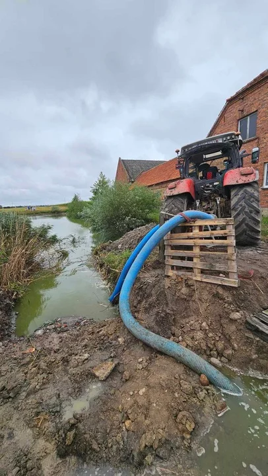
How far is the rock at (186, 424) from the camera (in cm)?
166.3
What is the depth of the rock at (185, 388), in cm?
192.1
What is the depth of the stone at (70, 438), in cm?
163.3
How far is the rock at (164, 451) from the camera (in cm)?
152.6
